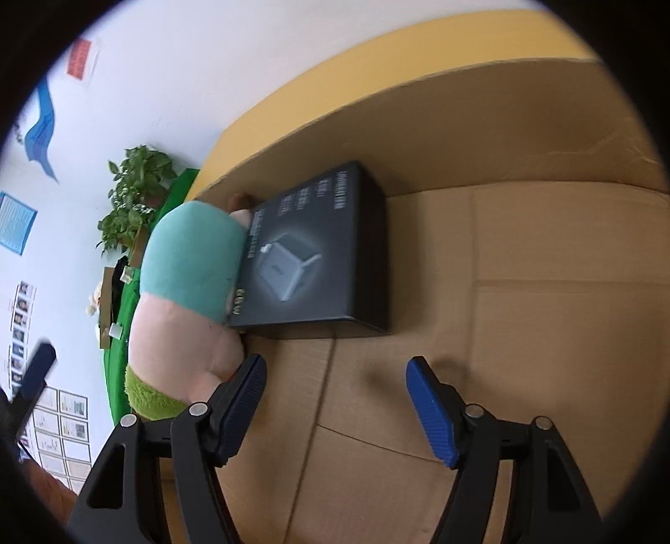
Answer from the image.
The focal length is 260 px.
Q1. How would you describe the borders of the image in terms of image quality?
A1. The corners of the image are darkened by a black, rounded vignette.

Q2. Which is nearer in depth, the point at pixel (x=524, y=218) or the potted plant at pixel (x=134, y=197)?
A2. the point at pixel (x=524, y=218)

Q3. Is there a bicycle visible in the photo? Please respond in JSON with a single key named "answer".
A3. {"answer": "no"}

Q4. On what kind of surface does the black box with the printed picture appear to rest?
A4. It appears to rest on a brown cardboard surface.

